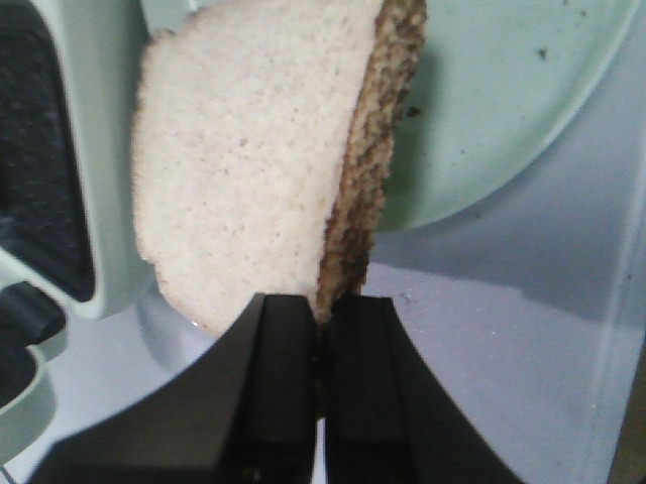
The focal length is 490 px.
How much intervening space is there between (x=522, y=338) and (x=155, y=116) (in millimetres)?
159

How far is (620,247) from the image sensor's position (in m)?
0.14

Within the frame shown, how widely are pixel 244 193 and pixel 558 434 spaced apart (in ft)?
0.43

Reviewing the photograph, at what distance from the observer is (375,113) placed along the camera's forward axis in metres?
0.11

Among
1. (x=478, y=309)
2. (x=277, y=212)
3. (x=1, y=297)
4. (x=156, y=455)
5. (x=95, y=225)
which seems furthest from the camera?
(x=1, y=297)

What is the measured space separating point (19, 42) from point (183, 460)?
0.21m

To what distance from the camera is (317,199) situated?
0.13m

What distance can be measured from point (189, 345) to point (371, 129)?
9.14 inches

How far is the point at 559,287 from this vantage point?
15.4cm

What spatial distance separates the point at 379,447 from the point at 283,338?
3.3 cm

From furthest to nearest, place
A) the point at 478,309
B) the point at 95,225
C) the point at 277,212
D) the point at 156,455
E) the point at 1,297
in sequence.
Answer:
the point at 1,297 → the point at 95,225 → the point at 478,309 → the point at 277,212 → the point at 156,455

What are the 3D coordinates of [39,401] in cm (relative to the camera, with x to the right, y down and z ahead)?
(-13.2, 8.5, 23.2)

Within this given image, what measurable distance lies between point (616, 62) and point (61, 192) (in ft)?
0.73

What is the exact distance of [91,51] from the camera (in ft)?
0.67

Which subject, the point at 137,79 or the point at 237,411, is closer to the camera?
the point at 237,411

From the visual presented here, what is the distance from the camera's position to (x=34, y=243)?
269 millimetres

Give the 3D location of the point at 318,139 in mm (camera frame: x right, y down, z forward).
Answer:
(-1, -22, 134)

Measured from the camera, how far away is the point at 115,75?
0.21 m

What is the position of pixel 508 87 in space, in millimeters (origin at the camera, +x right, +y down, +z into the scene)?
(53, -38, 142)

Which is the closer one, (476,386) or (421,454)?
(421,454)

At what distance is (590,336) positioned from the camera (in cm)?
15.3

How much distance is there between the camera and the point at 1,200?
0.28m
